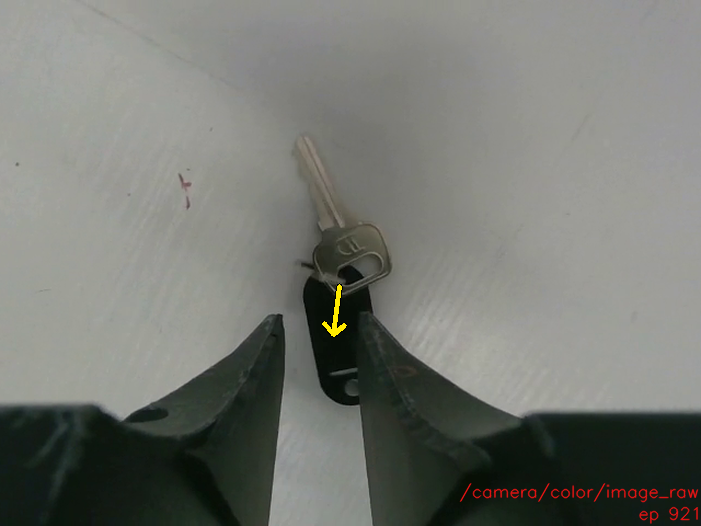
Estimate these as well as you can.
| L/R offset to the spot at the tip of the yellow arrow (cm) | 0.5 right |
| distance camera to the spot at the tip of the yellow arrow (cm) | 15.5 |
